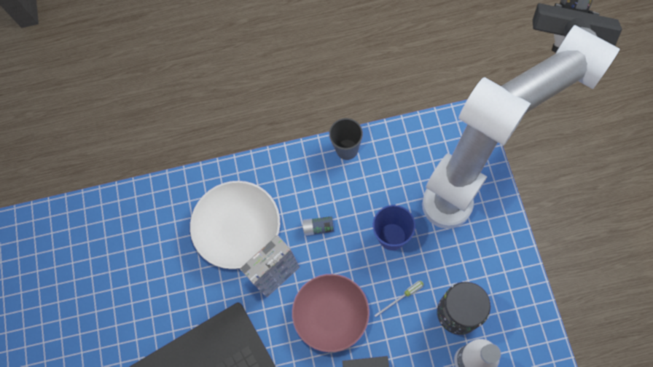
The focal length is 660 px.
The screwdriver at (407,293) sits 4.3 ft from the camera.
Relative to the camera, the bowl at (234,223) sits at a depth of 4.5 ft.
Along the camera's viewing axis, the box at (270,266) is 3.9 ft out.
